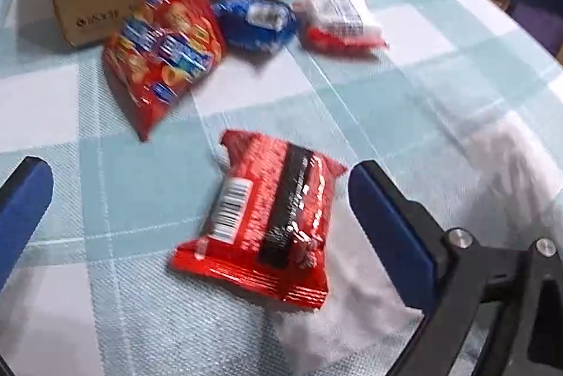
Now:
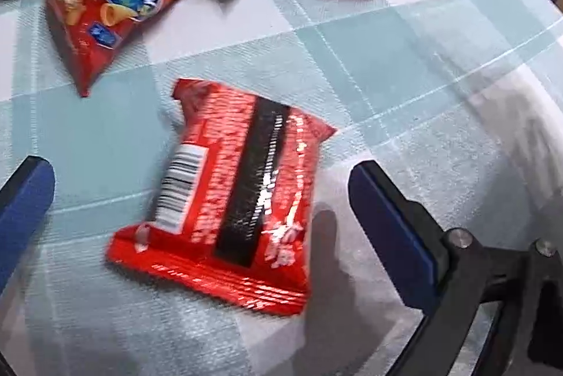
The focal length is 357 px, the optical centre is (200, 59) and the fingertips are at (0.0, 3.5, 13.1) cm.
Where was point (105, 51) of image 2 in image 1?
[165, 105]
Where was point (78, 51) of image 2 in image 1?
[142, 104]
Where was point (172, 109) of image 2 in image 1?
[218, 153]
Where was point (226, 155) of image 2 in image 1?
[266, 186]
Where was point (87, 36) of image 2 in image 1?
[150, 92]
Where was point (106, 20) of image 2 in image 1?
[166, 80]
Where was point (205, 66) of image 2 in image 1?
[244, 118]
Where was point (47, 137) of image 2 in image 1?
[112, 173]
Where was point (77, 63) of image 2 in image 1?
[140, 114]
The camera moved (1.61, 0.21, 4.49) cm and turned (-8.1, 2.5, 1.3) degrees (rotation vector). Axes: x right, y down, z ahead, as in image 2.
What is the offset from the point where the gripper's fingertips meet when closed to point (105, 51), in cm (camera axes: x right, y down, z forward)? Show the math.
Match in image 1: (165, 105)
Lens distortion: small
Without the rotation = (165, 105) rotated by (8.1, -2.5, -1.3) degrees = (150, 55)
Parallax in x = 150 - 105 = 45 px
Pixels from centre = 150 - 200 = -50 px
Depth = (focal length * move right - pixels from centre * move ahead) / parallax = (357 * 1.61 - (-50) * 4.49) / 45 = (574.77 - (-224.5)) / 45 = 799.27 / 45 = 17.8 cm
Right of the camera: about -4.9 cm
Down from the camera: about -0.4 cm
From the fingertips = (right, down, depth) - fingertips = (-4.9, -0.4, 17.8) - (0.0, 3.5, 13.1) = (-4.9, -3.9, 4.7) cm
Between the fingers? no
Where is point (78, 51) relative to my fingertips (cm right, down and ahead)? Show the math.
Match in image 1: (142, 104)
Lens distortion: small
Without the rotation = (142, 104) rotated by (8.1, -2.5, -1.3) degrees = (127, 55)
Parallax in x = 127 - 78 = 49 px
Pixels from centre = 127 - 200 = -73 px
Depth = (focal length * move right - pixels from centre * move ahead) / parallax = (357 * 1.61 - (-73) * 4.49) / 49 = (574.77 - (-327.77)) / 49 = 902.54 / 49 = 18.4 cm
Right of the camera: about -6.5 cm
Down from the camera: about -0.4 cm
From the fingertips = (right, down, depth) - fingertips = (-6.5, -0.4, 18.4) - (0.0, 3.5, 13.1) = (-6.5, -3.9, 5.3) cm
Between the fingers? no
